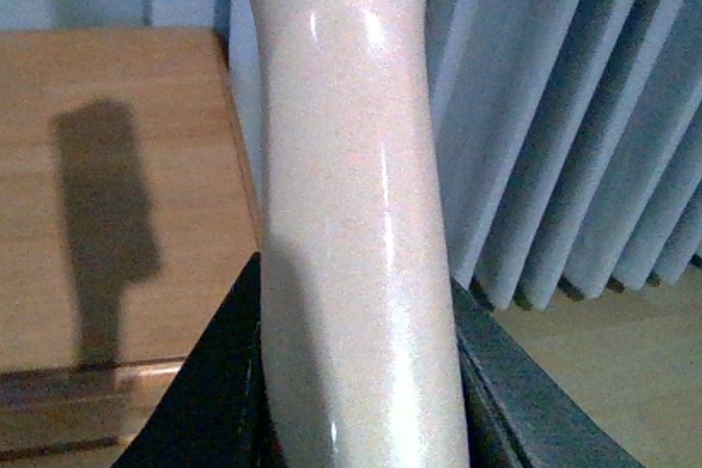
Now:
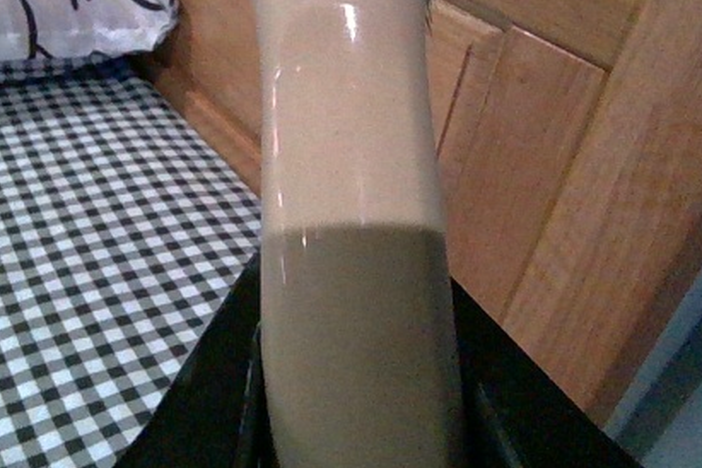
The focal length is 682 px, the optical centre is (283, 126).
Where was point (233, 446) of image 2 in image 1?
on the gripper
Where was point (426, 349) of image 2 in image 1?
on the gripper
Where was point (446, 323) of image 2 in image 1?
on the gripper
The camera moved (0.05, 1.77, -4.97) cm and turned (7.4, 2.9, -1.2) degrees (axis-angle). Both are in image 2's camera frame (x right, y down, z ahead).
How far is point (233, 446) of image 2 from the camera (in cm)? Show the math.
In image 1: it moves with the camera, so can't triangulate
Estimated depth ≈ 6.4 cm
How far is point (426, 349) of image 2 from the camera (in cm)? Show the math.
In image 1: it moves with the camera, so can't triangulate
Estimated depth ≈ 7.3 cm
